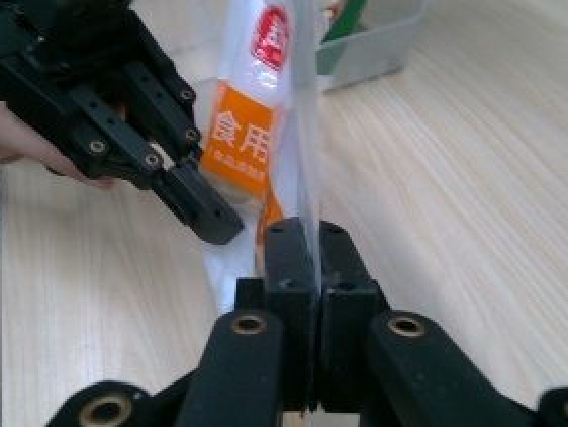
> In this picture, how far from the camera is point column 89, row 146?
Close to 181 mm.
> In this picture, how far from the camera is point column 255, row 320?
Close to 72 mm.
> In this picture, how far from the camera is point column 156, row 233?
Close to 287 mm.
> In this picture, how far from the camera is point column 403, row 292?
Close to 257 mm.
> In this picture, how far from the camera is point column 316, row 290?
Close to 79 mm.
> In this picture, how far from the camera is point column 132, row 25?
Close to 209 mm.
